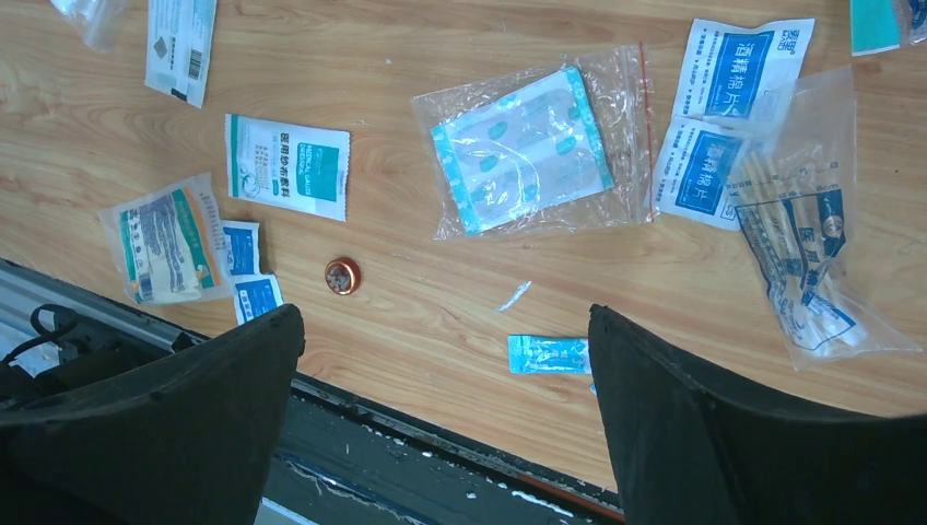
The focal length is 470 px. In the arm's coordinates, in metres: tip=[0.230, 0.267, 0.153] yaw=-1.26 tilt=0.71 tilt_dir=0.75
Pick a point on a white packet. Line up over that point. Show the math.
White packet: pixel (288, 159)
Where the gripper would land: (534, 236)
Error right in the picture ≈ -0.168 m
Error up in the picture ≈ 0.045 m
Picture right, in the arm's axes = (cos(yaw), sin(yaw)) = (cos(-1.26), sin(-1.26)) = (0.306, -0.952)
Picture up, in the arm's axes = (-sin(yaw), cos(yaw)) = (0.952, 0.306)
Move = error right × picture right + error up × picture up = -0.168 × (0.306, -0.952) + 0.045 × (0.952, 0.306) = (-0.009, 0.174) m
New position = tip + move = (0.230, 0.267) + (-0.009, 0.174) = (0.221, 0.441) m
Length of the move = √((-0.009)² + 0.174²) = 0.174 m
Lined up before the move (within 0.02 m)? 0.174 ≥ 0.02, so no
